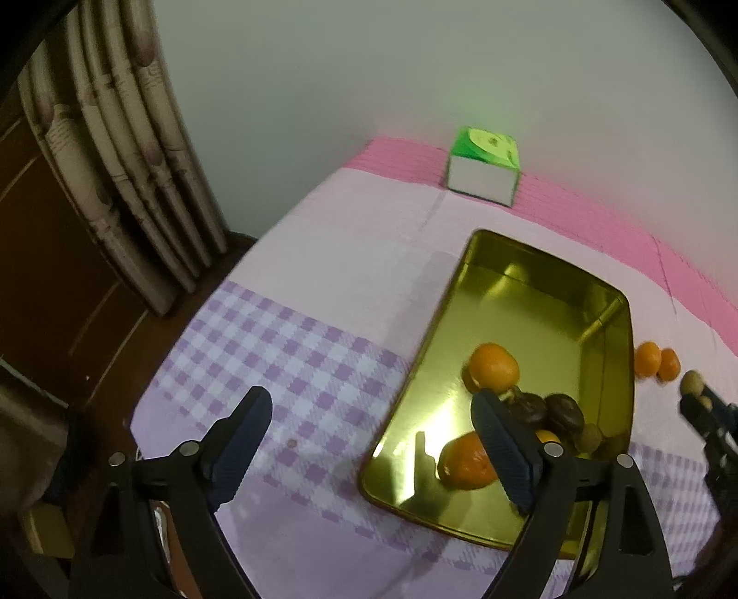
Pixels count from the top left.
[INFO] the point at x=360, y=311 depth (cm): 24.7
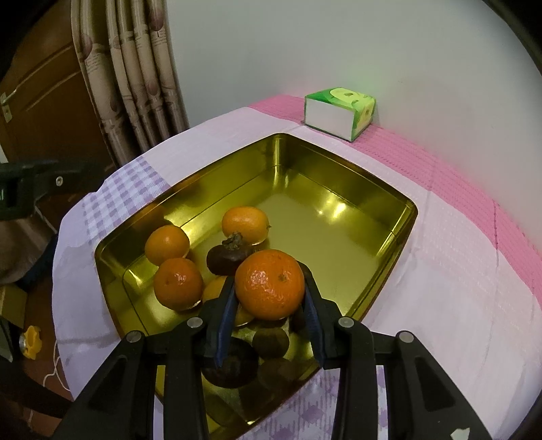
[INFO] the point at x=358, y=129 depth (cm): 30.2
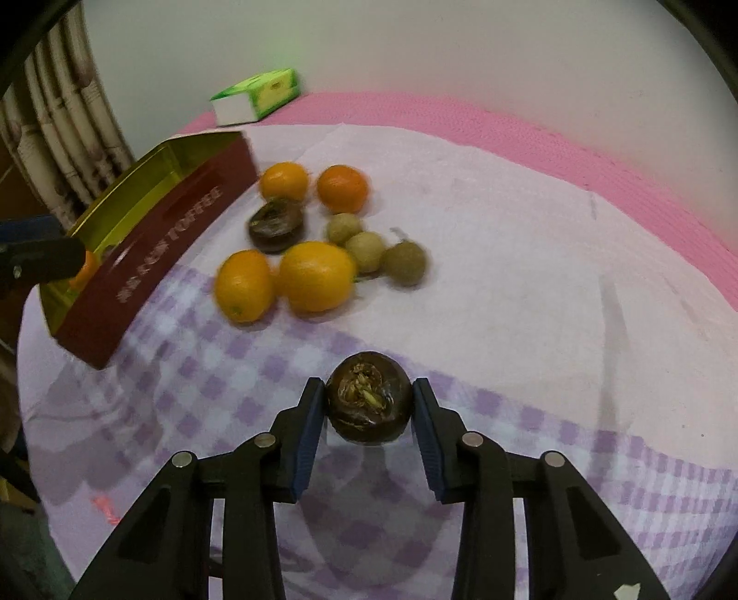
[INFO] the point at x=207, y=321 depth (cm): 15.6
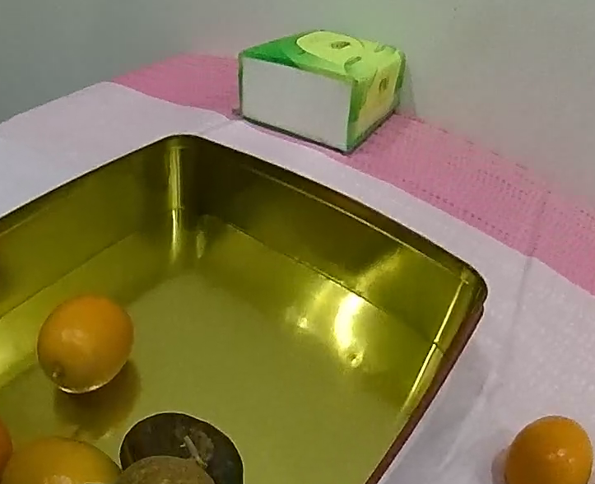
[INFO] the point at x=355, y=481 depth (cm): 17.0
